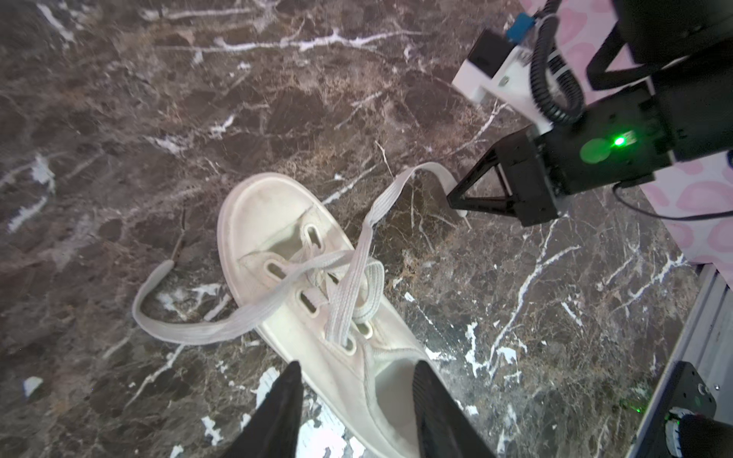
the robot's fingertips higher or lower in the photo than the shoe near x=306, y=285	Lower
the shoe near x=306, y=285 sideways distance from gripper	Left: 3 cm
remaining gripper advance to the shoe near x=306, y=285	8 cm
